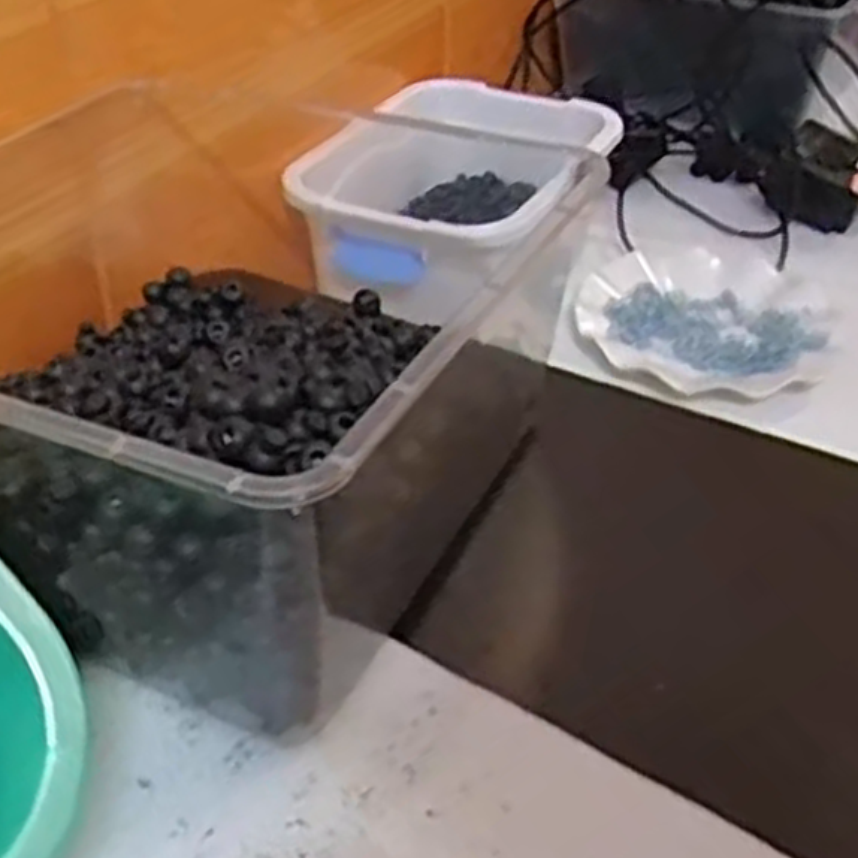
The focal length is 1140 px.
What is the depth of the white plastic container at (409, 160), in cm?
90.6
